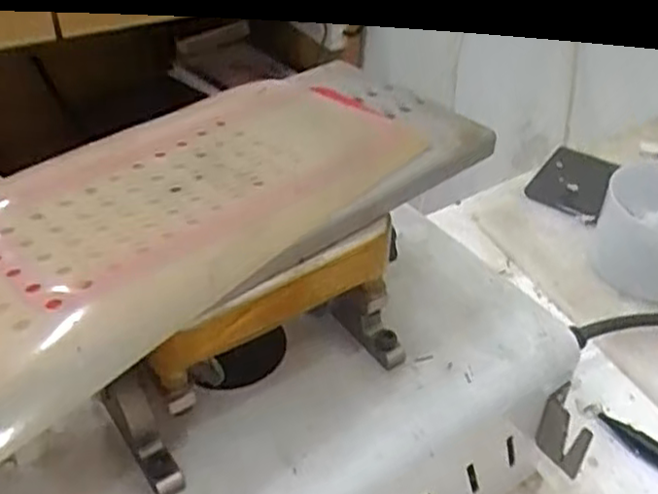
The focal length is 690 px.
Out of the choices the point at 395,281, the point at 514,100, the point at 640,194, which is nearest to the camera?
the point at 395,281

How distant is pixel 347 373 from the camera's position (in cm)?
22.8

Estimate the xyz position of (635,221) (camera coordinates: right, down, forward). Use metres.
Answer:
(0.164, -0.014, 0.371)

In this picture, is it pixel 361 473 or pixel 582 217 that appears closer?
pixel 361 473

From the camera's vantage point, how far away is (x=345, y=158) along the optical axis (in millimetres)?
207

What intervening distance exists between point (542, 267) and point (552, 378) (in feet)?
0.53

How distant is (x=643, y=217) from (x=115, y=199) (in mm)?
293

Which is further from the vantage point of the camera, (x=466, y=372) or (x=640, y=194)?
(x=640, y=194)

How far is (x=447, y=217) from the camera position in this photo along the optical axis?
432 millimetres

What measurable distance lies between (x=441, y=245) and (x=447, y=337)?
2.46 inches

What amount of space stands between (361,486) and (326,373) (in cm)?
3.9

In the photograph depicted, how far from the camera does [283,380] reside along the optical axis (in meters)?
0.23

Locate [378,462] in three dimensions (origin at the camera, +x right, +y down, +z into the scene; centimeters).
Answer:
(1.5, 6.4, 20.7)

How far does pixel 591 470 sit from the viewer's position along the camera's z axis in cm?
29.9

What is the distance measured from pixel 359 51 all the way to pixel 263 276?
105.4 centimetres

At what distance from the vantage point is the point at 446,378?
229mm

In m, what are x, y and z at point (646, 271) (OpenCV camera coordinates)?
(0.170, 0.013, 0.371)

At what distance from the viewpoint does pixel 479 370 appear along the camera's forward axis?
0.23 metres

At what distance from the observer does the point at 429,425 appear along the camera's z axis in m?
0.22

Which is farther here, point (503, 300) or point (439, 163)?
point (503, 300)

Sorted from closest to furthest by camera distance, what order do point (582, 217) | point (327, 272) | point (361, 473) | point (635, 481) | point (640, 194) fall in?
point (327, 272)
point (361, 473)
point (635, 481)
point (640, 194)
point (582, 217)

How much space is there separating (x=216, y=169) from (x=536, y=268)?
24.9cm

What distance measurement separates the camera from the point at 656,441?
31.1 centimetres
